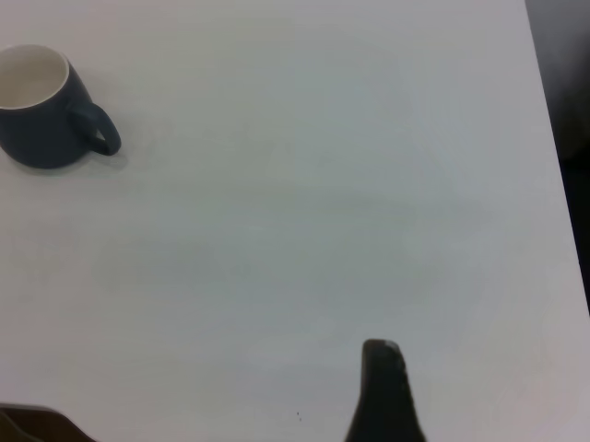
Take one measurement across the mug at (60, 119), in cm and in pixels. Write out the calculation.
Physical size ≈ 10.8 cm
Edges: (60, 53), (60, 166)
Apparent size = 166 - 53 = 113 px
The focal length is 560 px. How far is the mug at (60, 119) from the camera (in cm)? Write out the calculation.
Depth = focal length × physical size / apparent size = 560 × 10.8 / 113 = 53.5 cm
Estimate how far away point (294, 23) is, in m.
0.662
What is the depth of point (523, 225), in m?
0.536
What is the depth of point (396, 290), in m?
0.502
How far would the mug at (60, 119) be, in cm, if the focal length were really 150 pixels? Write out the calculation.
Depth = focal length × physical size / apparent size = 150 × 10.8 / 113 = 14.3 cm
